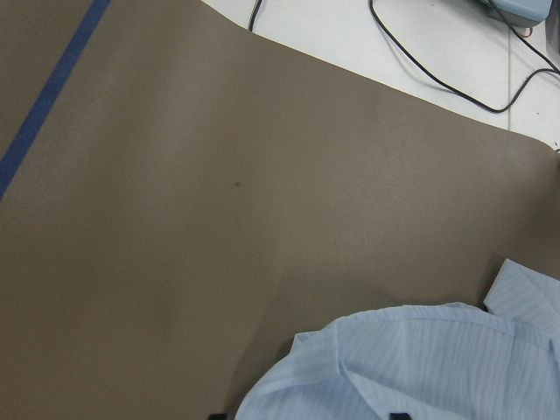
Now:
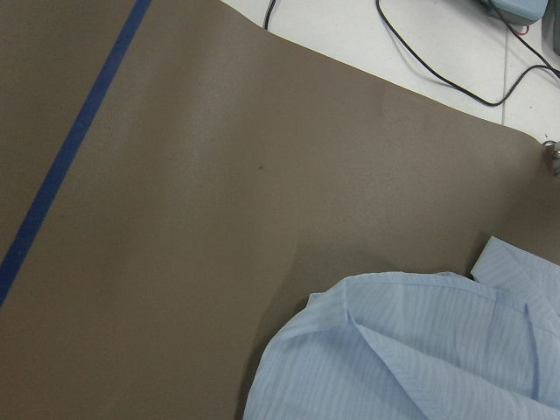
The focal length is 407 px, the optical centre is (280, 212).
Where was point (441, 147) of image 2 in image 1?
[445, 158]
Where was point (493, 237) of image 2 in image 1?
[508, 260]
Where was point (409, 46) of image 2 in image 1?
[406, 50]
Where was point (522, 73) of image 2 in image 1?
[528, 78]
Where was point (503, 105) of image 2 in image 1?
[509, 111]
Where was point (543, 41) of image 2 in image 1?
[548, 43]
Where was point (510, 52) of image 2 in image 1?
[514, 55]
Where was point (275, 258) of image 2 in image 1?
[253, 291]
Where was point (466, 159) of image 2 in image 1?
[474, 171]
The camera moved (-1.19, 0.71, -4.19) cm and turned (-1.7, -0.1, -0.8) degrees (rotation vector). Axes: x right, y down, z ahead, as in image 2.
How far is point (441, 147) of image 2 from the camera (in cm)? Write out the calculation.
Match in image 1: (445, 158)
Lens distortion: small
With the camera's turn undone = (445, 158) rotated by (1.7, 0.1, 0.8) degrees = (447, 148)
Disparity in x = 447 − 441 = 6 px, too small to triangulate
Estimated depth ≈ 34.2 cm
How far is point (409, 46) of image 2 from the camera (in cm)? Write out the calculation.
Match in image 1: (406, 50)
Lens distortion: small
With the camera's turn undone = (406, 50) rotated by (1.7, 0.1, 0.8) degrees = (411, 38)
Disparity in y = 38 − 46 = -8 px, too small to triangulate
Estimated depth ≈ 51.5 cm
